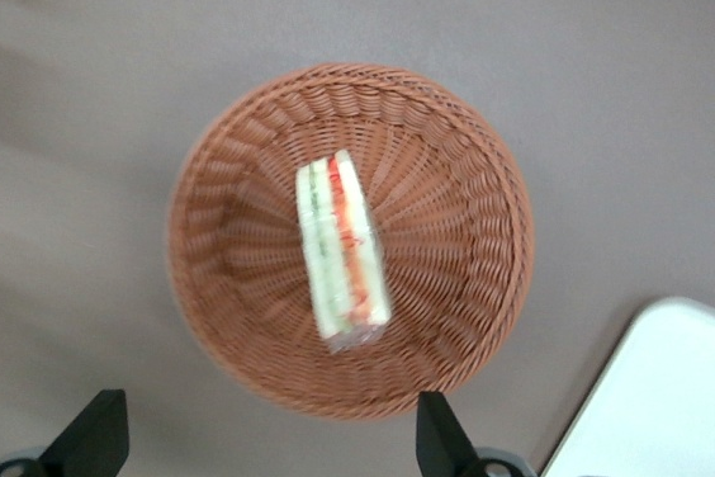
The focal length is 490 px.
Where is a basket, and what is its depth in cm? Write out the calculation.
Location: (477, 196)
Edges: (169, 241), (533, 241)
Apparent size = 533 − 169 = 364 px
Actual size ≈ 28.8 cm
Depth = focal length × actual size / apparent size = 490 × 28.8 / 364 = 38.8 cm
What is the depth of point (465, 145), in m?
0.373
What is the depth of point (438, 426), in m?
0.123
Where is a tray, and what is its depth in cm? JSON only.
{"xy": [652, 425], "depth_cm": 45.7}
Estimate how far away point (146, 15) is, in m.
0.418
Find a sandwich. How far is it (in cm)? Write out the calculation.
Location: (341, 253)
Edges: (304, 257), (376, 243)
Apparent size = √((376 − 304)² + (257 − 243)²) = 73 px
Actual size ≈ 5.3 cm
Depth = focal length × actual size / apparent size = 490 × 5.3 / 73 = 35.6 cm
